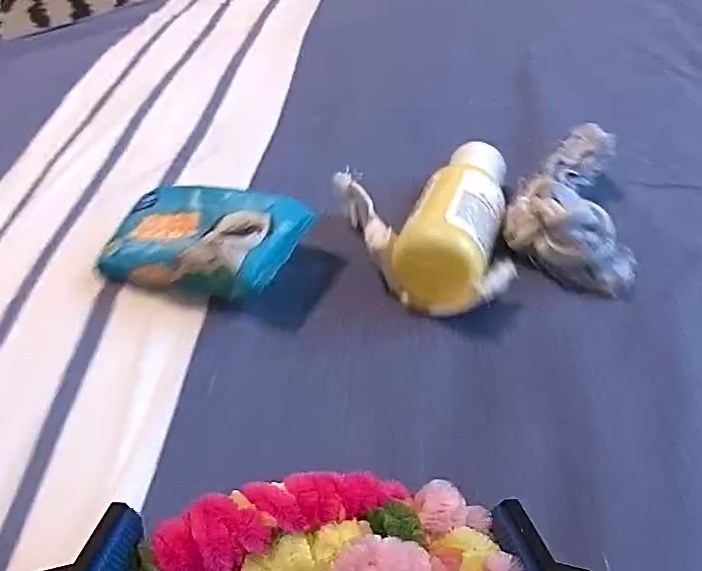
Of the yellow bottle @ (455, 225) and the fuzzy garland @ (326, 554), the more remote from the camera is the yellow bottle.
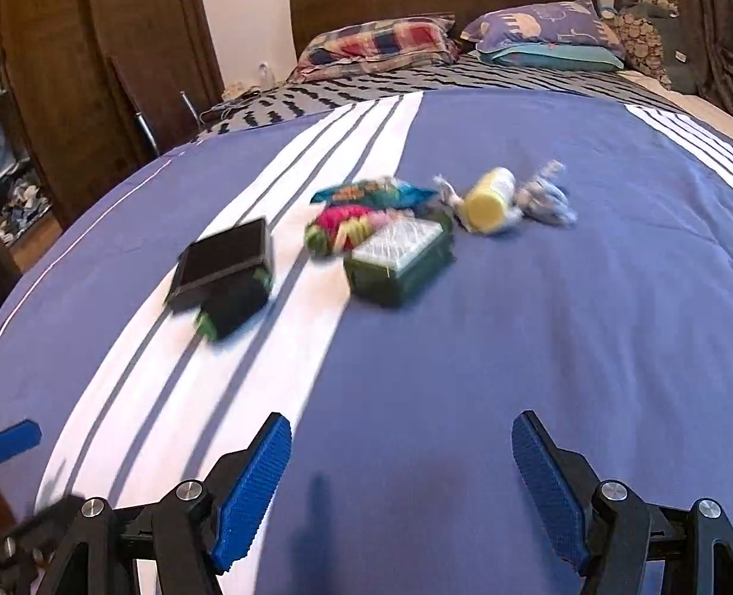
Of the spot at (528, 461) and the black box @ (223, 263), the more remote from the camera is the black box @ (223, 263).
